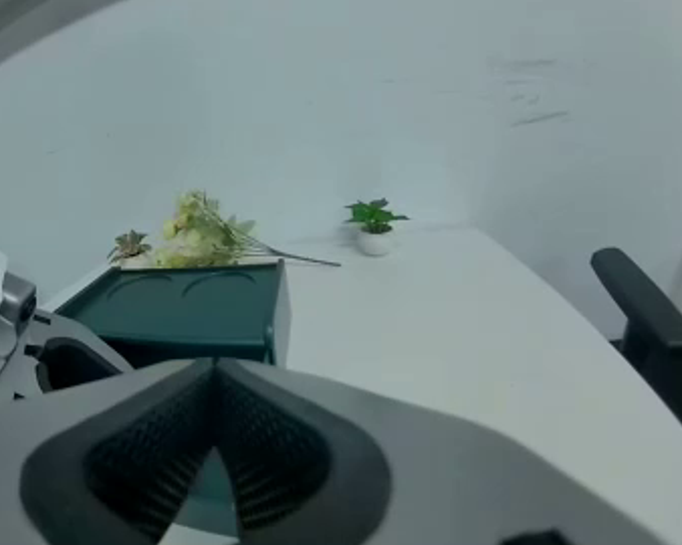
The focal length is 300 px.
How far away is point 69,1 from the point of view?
307 millimetres

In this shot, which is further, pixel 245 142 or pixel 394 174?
pixel 394 174

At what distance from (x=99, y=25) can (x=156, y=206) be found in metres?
0.423

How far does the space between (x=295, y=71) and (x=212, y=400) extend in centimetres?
53.6

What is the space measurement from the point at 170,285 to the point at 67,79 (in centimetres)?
57.4

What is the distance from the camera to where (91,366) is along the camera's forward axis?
0.536 feet

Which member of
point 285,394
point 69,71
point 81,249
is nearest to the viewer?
point 285,394

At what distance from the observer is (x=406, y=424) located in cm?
8.2

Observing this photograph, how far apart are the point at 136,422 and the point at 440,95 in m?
0.609

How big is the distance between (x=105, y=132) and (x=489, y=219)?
81.1 centimetres

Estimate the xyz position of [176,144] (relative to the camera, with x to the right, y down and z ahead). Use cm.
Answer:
(-30.7, -24.7, 49.5)

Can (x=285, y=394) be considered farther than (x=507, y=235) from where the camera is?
No

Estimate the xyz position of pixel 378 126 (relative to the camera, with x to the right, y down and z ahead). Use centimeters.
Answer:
(7.8, -25.2, 52.2)

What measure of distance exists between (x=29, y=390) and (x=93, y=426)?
0.120 m

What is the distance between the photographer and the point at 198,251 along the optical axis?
0.460 meters

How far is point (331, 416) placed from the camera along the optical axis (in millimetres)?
81

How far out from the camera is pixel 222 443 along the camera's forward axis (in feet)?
0.328

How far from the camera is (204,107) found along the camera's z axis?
47.0cm

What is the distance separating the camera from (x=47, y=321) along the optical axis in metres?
0.146

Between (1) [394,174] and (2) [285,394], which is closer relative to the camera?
(2) [285,394]

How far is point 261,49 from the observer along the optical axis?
1.432 feet

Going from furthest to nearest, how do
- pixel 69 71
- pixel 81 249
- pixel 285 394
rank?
pixel 81 249 > pixel 69 71 > pixel 285 394

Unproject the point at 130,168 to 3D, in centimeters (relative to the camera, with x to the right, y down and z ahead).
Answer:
(-42.9, -21.1, 50.4)
